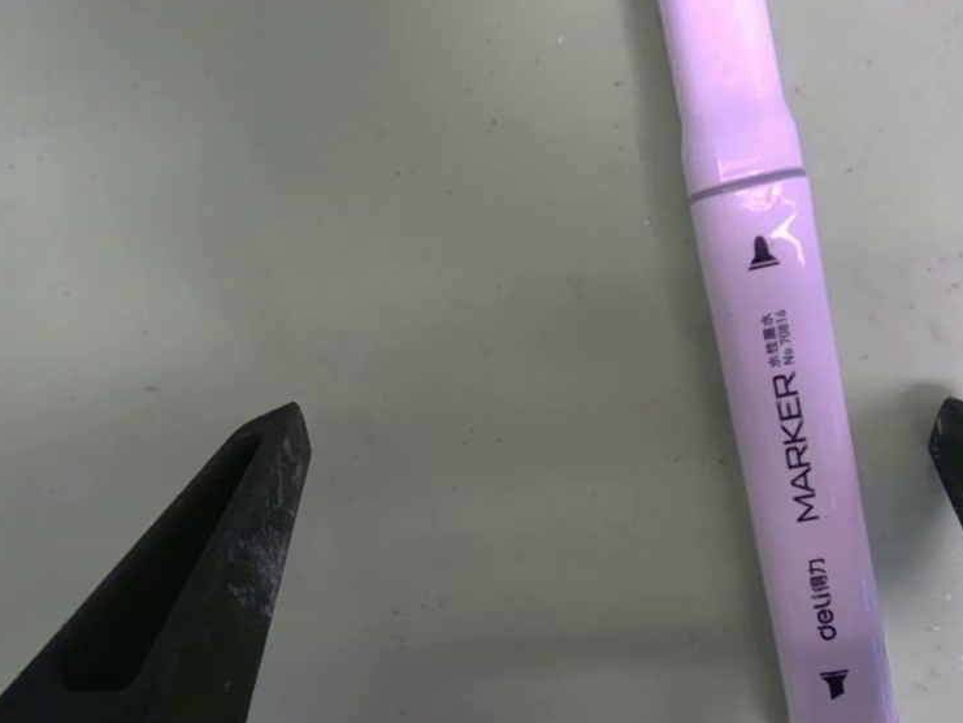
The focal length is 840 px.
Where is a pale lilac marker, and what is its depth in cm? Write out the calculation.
Location: (783, 418)
Edge pixels: (737, 452), (850, 433)
Size in pixels = √((850 − 737)² + (452 − 433)²) = 115 px
Real size ≈ 1.6 cm
Distance = focal length × real size / size in pixels = 840 × 1.6 / 115 = 11.7 cm
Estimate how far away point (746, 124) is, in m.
0.110
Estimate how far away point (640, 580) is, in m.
0.137
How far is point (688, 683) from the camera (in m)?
0.139
